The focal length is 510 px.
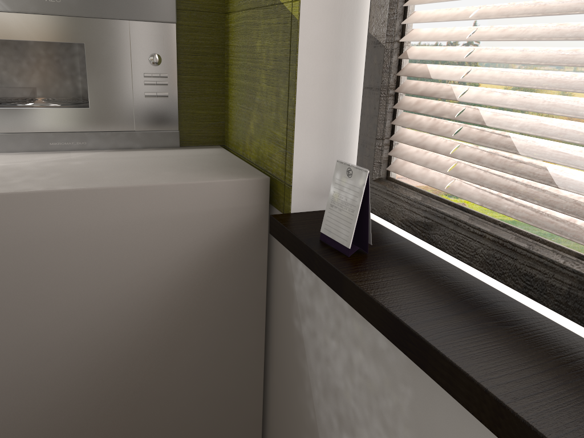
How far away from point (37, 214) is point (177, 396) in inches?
24.3

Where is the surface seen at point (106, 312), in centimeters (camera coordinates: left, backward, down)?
(45, -123, 23)

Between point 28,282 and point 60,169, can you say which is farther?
point 60,169

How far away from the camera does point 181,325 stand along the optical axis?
52.0 inches

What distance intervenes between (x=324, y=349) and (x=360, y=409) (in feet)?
0.54

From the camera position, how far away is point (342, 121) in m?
1.22

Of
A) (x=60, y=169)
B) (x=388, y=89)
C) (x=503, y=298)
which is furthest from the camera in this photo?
(x=60, y=169)

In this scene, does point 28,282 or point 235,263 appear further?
point 235,263

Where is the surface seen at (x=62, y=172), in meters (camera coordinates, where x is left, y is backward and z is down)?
(0.57, -1.25, -0.11)

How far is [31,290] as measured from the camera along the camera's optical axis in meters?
1.14

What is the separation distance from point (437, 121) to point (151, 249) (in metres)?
0.72

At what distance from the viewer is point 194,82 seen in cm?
160

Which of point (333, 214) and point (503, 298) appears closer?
point (503, 298)

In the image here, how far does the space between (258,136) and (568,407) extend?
1.02 meters

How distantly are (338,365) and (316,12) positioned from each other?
77cm

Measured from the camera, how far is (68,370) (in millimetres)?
1233

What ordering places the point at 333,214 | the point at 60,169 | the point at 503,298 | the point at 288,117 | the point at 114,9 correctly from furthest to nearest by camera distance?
the point at 114,9 → the point at 60,169 → the point at 288,117 → the point at 333,214 → the point at 503,298

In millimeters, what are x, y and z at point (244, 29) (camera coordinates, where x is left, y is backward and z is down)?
(132, -1419, -531)

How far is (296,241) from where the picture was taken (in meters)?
1.09

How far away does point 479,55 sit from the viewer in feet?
2.93

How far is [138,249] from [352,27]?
0.72 metres

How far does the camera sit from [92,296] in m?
1.20

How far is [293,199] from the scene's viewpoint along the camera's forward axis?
4.05ft
